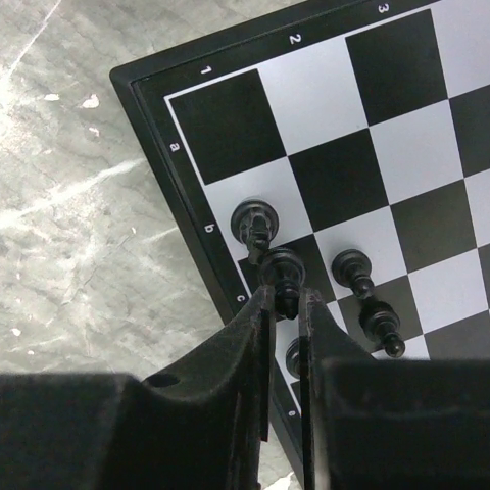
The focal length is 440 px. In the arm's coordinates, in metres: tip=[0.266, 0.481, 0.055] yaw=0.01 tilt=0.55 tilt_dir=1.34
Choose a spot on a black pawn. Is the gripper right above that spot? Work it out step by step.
Black pawn: pixel (255, 216)
Where the gripper would land: (285, 278)
Error right in the picture ≈ -0.010 m
Error up in the picture ≈ 0.024 m
Picture right, in the arm's axes = (cos(yaw), sin(yaw)) = (cos(0.01), sin(0.01)) = (1.000, 0.010)
Picture up, in the arm's axes = (-sin(yaw), cos(yaw)) = (-0.010, 1.000)
Move = error right × picture right + error up × picture up = -0.010 × (1.000, 0.010) + 0.024 × (-0.010, 1.000) = (-0.010, 0.024) m
New position = tip + move = (0.266, 0.481) + (-0.010, 0.024) = (0.256, 0.505) m
Distance to move = √((-0.010)² + 0.024²) = 0.026 m
Lined up (within 0.02 m)? 0.026 ≥ 0.02, so no
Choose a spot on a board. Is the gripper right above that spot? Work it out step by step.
Board: pixel (459, 138)
Where the gripper would land: (285, 278)
Error right in the picture ≈ 0.068 m
Error up in the picture ≈ 0.049 m
Picture right, in the arm's axes = (cos(yaw), sin(yaw)) = (cos(0.01), sin(0.01)) = (1.000, 0.010)
Picture up, in the arm's axes = (-sin(yaw), cos(yaw)) = (-0.010, 1.000)
Move = error right × picture right + error up × picture up = 0.068 × (1.000, 0.010) + 0.049 × (-0.010, 1.000) = (0.068, 0.050) m
New position = tip + move = (0.266, 0.481) + (0.068, 0.050) = (0.334, 0.531) m
Distance to move = √(0.068² + 0.050²) = 0.084 m
Lined up (within 0.02 m)? 0.084 ≥ 0.02, so no
